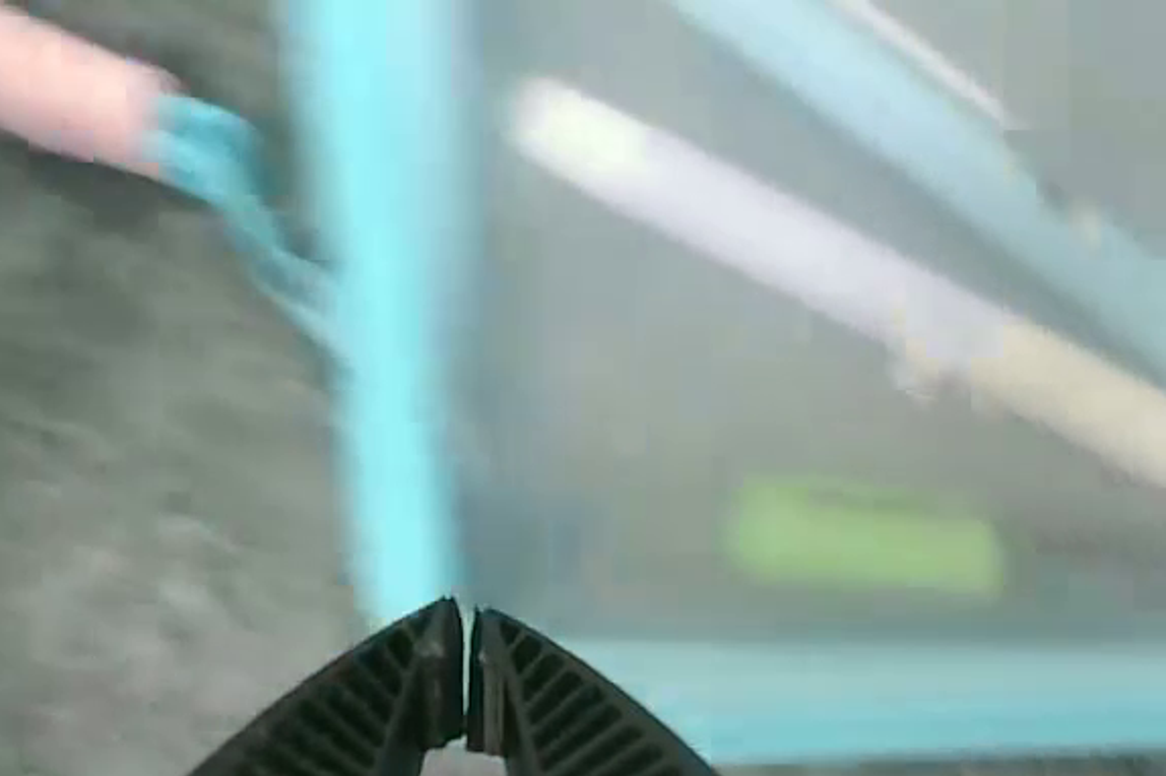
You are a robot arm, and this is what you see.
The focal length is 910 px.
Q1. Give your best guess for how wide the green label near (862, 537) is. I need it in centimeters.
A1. That'd be about 1.8 cm.

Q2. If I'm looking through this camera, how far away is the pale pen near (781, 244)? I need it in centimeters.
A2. Close to 14.3 cm.

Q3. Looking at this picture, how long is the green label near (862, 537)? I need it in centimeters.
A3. 4.8 cm, roughly.

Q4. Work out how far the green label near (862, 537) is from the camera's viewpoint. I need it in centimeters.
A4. Looks like 15.4 cm.

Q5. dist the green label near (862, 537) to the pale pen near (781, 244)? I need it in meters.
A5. ~0.050 m

